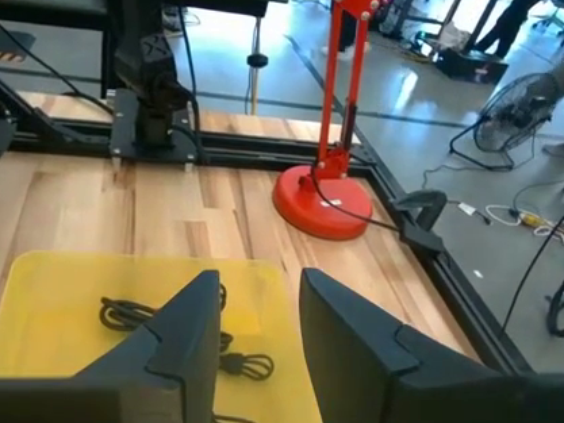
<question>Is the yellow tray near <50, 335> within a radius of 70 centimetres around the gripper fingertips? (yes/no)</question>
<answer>Yes.</answer>
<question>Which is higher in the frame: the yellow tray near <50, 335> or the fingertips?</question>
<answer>The fingertips.</answer>
